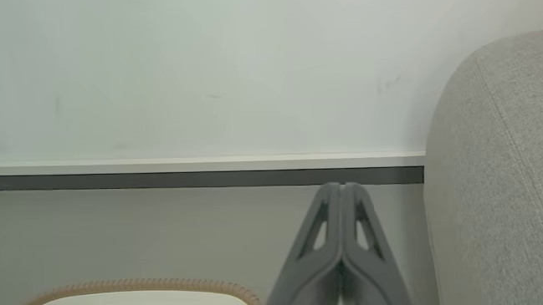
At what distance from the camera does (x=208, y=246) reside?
71.0 centimetres

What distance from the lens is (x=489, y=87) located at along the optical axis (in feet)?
1.175

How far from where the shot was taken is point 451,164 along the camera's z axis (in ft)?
1.222

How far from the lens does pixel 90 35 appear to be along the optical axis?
2.242ft

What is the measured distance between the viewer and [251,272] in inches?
25.40

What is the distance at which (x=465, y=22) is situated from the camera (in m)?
0.546

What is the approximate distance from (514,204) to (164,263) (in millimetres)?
579

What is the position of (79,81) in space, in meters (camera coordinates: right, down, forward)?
(-0.317, -0.117, 0.740)

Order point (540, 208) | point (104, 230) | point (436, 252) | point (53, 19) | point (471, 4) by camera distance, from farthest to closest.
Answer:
point (104, 230)
point (53, 19)
point (471, 4)
point (436, 252)
point (540, 208)

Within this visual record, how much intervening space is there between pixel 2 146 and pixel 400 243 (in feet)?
2.536

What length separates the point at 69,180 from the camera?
88.4 cm

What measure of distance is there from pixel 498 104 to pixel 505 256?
0.497 feet

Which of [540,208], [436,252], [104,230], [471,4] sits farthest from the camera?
[104,230]

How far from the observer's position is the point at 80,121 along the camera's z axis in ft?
2.608

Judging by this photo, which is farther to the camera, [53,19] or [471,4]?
[53,19]

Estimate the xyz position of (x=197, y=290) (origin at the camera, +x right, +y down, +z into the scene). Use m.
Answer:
(-0.081, 0.153, 0.463)

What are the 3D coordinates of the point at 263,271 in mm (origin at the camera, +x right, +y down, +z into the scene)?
(-13, 186, 641)

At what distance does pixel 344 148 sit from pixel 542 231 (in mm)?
500

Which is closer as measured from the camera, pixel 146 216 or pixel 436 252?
pixel 436 252

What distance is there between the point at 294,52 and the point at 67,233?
0.532m

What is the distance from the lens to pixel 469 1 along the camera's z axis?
528 mm

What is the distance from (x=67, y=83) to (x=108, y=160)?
0.536ft

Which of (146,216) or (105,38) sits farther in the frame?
(146,216)
